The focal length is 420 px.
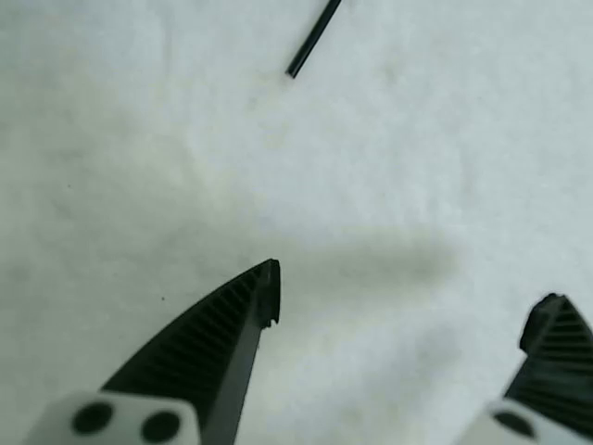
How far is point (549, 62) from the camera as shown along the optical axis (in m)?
0.147

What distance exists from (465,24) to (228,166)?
0.096 metres

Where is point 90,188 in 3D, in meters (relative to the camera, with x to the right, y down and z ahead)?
(-0.071, -0.010, 0.149)

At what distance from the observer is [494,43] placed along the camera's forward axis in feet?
0.482

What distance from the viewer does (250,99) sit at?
14.8cm

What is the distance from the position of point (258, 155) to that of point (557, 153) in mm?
104

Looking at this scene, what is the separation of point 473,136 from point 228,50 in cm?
9.1

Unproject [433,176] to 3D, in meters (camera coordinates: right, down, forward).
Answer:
(0.050, -0.014, 0.148)

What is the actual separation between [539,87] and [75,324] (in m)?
0.183

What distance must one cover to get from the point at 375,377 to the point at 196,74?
4.87 inches

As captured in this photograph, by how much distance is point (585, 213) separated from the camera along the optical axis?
147mm

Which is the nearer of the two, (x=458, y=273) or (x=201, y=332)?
(x=201, y=332)

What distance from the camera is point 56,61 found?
148mm

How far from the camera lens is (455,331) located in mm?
148

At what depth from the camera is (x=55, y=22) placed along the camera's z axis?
0.484 ft

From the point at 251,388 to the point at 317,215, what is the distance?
0.214 feet

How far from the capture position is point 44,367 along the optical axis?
0.150 metres

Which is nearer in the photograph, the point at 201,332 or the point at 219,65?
the point at 201,332

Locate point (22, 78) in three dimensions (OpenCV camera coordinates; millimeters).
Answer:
(-94, -49, 148)

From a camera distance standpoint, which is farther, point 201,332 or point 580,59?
point 580,59

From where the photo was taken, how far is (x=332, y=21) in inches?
5.80
